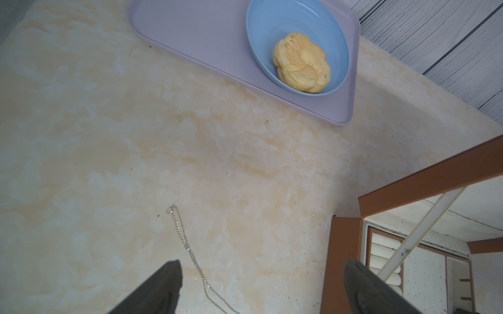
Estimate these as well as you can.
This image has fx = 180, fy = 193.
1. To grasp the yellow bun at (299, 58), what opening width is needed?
Roughly 10.0 centimetres
